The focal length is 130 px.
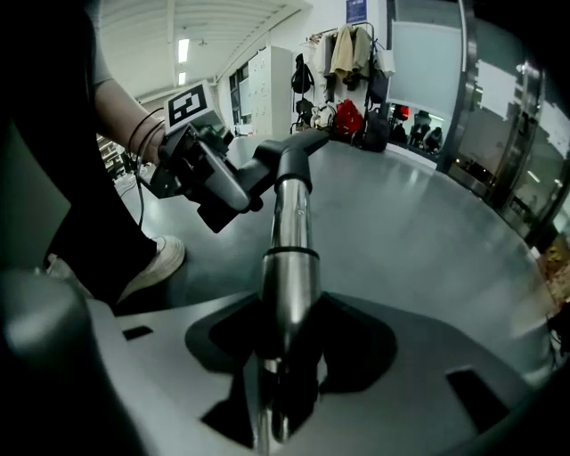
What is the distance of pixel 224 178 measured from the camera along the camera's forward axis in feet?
0.457

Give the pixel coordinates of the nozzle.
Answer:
(298, 143)

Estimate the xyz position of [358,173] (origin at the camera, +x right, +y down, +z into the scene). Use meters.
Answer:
(0.399, -0.295, 0.693)

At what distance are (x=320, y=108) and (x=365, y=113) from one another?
0.619 m

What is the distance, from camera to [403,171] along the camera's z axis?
2.770 ft

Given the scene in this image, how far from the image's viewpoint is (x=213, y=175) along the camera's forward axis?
13.6 centimetres

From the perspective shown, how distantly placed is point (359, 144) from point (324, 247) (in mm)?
1508

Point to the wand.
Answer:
(289, 232)

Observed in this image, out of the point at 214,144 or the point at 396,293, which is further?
the point at 396,293

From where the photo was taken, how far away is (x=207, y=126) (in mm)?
136

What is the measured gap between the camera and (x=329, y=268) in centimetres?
26.9

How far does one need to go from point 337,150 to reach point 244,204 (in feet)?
4.222

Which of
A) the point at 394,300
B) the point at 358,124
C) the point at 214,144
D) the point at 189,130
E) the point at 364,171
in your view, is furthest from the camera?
the point at 358,124

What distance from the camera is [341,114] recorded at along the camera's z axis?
1.170 meters

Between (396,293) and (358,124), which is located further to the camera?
(358,124)

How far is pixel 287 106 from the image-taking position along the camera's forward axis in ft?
6.650

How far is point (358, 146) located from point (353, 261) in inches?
58.51

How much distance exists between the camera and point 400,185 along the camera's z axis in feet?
2.069

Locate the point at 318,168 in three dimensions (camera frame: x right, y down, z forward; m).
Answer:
(0.164, -0.311, 0.706)
